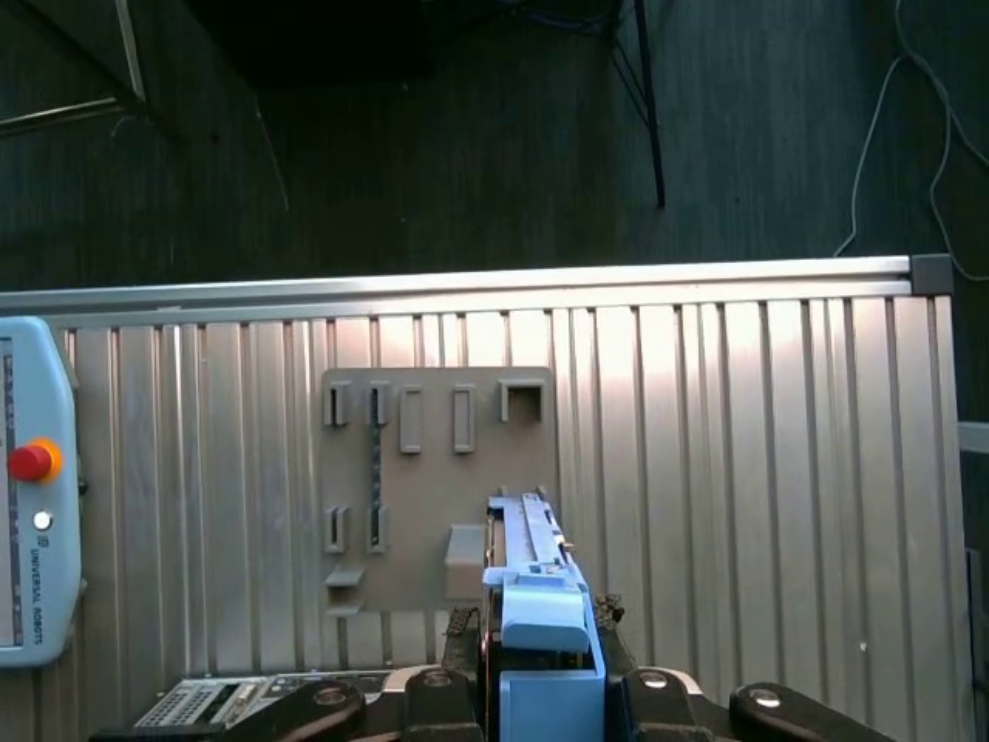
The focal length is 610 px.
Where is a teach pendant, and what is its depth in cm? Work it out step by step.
Position in the image: (33, 512)
Edges: (41, 317), (41, 665)
Apparent span = 665 − 317 = 348 px
Real span ≈ 29.0 cm
Depth = focal length × real span / apparent span = 610 × 29.0 / 348 = 50.8 cm
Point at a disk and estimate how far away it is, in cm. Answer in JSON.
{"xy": [540, 595], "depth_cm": 13.1}
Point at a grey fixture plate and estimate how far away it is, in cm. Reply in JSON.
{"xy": [439, 479], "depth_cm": 54.3}
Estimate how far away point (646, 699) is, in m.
0.104
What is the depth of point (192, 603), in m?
0.548
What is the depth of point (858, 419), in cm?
56.0
